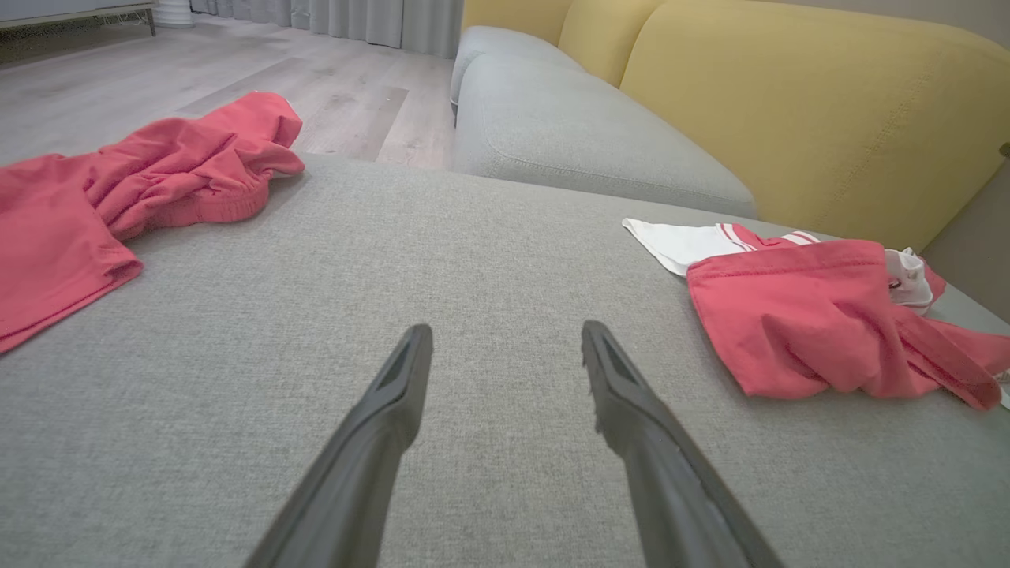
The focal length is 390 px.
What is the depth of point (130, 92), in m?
1.392
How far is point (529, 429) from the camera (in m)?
0.189
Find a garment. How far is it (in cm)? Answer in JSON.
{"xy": [805, 315], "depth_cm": 22.0}
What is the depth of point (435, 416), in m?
0.185
